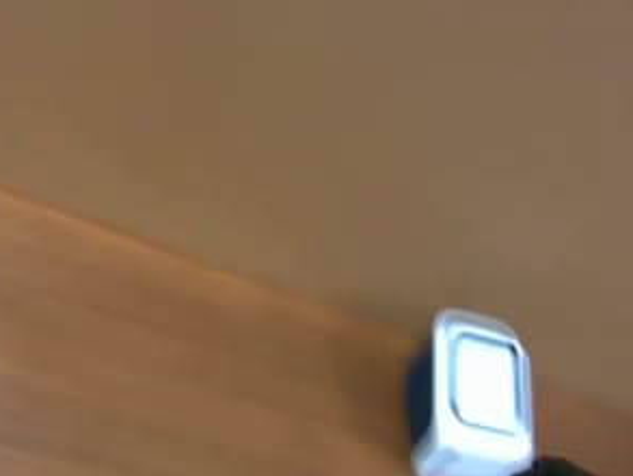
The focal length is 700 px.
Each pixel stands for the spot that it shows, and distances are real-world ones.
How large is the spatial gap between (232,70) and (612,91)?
0.897 ft

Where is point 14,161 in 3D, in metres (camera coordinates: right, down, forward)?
(-0.281, -0.072, 0.616)

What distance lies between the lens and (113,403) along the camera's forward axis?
545 mm

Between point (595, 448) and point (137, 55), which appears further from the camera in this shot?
point (595, 448)

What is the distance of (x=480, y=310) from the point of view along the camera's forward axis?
70.9 centimetres

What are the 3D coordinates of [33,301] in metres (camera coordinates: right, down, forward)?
(-0.245, 0.055, 0.576)

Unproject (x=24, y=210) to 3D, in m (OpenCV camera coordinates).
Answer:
(-0.280, -0.027, 0.638)

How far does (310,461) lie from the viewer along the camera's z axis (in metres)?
0.59

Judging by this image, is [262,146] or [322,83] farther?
[262,146]

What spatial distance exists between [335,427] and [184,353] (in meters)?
0.15

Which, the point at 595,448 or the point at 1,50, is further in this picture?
the point at 595,448

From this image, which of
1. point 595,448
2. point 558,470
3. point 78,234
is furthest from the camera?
point 595,448

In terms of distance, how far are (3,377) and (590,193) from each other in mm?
490

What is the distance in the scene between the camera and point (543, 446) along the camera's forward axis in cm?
71.0

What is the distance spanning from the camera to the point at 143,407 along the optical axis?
55.5cm

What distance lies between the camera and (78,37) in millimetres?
529

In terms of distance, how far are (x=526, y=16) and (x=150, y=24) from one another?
26.5 centimetres

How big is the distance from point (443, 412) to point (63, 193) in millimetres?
390

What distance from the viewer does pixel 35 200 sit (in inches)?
25.51

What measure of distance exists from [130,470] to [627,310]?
468mm

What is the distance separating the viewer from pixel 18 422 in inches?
19.64

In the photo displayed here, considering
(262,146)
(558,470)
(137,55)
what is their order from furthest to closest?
1. (262,146)
2. (137,55)
3. (558,470)

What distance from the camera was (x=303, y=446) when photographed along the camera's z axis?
0.60m
